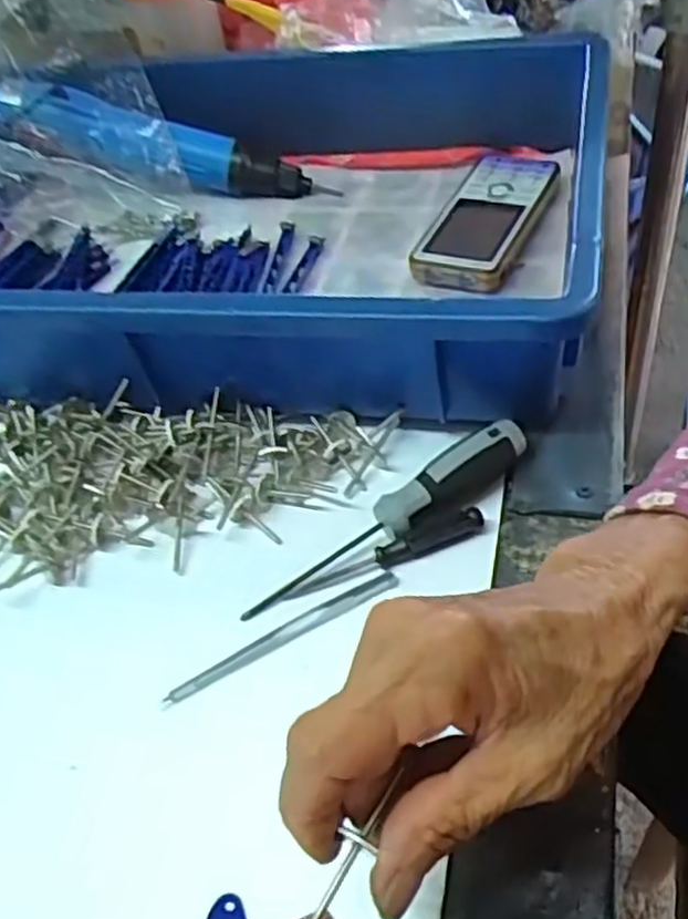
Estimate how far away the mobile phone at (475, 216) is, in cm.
48.1
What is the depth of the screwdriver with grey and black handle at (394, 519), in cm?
34.8
